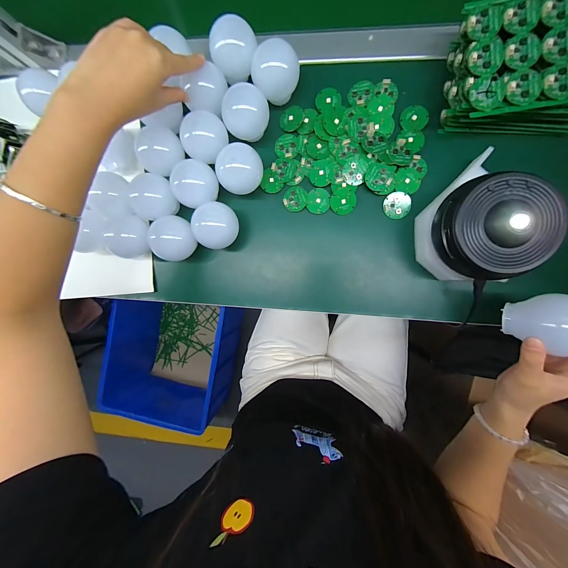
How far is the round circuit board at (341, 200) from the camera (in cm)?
34.9
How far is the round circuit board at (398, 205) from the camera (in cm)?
34.1
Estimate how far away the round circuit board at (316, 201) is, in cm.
35.3
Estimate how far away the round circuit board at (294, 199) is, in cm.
35.7
